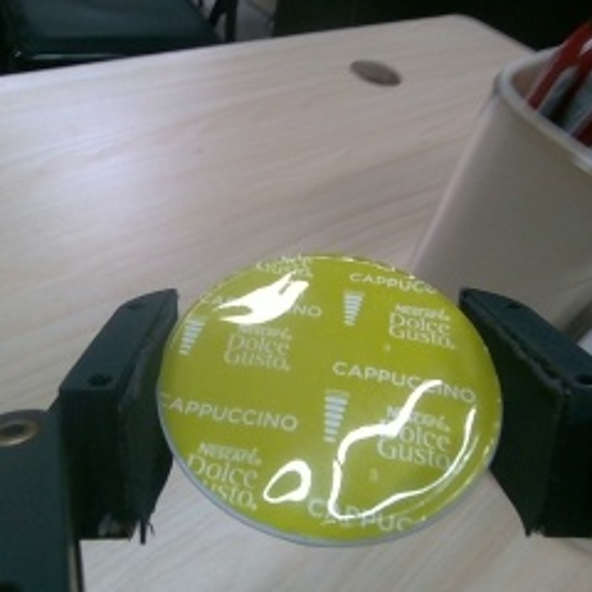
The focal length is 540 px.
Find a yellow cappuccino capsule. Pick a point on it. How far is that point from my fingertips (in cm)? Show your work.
Where the fingertips would meet: pixel (312, 331), depth: about 11.4 cm
Yellow cappuccino capsule: pixel (329, 400), depth: about 7.8 cm
Forward = object depth - fingertip depth = 7.8 - 11.4 = -3.6 cm
Right of the fingertips: about -0.1 cm
Down from the fingertips: about 0.8 cm
Straight-line distance = sqrt(forward^2 + right^2 + down^2) = sqrt((-3.6)^2 + (-0.1)^2 + 0.8^2) = 3.7 cm
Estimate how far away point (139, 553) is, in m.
0.192
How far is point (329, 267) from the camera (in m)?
0.090
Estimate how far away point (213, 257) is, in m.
0.297
